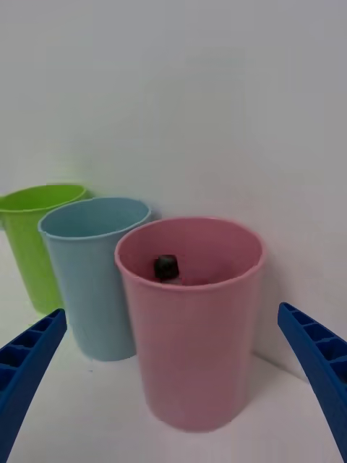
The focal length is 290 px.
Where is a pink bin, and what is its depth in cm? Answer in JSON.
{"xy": [195, 347], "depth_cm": 28.5}
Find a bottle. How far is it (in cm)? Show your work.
Position in the image: (165, 268)
Opposite edges: (163, 254), (168, 281)
Span in the image = √((168 - 163)² + (281 - 254)²) = 27 px
Actual span ≈ 4.0 cm
Depth = focal length · actual span / span in the image = 290 · 4.0 / 27 = 43.0 cm
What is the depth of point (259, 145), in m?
0.33
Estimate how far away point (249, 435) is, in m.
0.34
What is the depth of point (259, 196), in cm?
34.9
